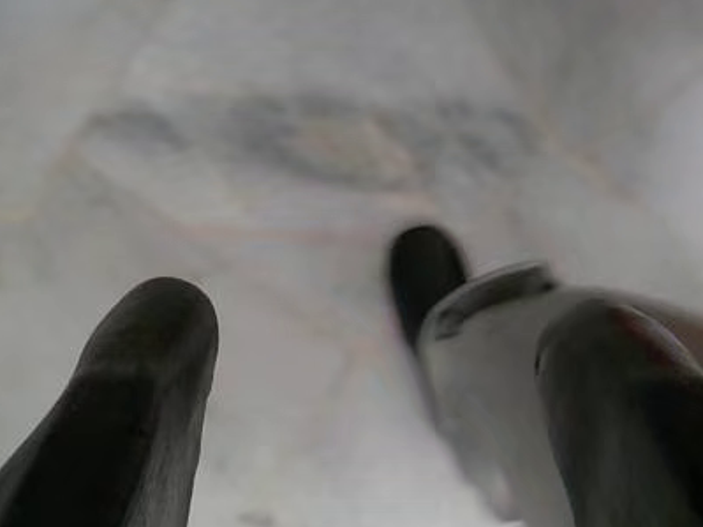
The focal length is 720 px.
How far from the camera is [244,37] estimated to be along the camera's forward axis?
60.2 centimetres

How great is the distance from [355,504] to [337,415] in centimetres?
8.4

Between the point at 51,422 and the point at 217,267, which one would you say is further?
the point at 217,267

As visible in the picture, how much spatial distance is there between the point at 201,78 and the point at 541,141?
0.942 ft

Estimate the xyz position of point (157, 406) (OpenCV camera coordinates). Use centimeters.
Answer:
(-1.9, 1.4, 7.0)

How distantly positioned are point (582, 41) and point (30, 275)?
0.506 m

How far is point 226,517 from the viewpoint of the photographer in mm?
634

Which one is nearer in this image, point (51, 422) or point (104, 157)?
point (51, 422)

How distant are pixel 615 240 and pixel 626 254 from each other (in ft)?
0.050

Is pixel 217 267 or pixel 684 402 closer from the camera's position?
pixel 684 402

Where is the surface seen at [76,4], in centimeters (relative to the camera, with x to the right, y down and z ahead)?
(-22.9, -21.5, 60.0)

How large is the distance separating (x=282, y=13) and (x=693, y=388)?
0.575 m

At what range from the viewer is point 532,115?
606 mm

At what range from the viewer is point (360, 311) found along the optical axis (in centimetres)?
61.9

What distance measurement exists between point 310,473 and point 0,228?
1.134 ft

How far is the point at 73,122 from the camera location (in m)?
0.608

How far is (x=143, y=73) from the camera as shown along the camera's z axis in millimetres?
604

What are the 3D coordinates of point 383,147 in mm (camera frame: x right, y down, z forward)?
(25, -96, 609)

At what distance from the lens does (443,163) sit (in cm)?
60.9

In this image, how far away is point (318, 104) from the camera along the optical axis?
606 millimetres

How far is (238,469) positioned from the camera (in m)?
0.630
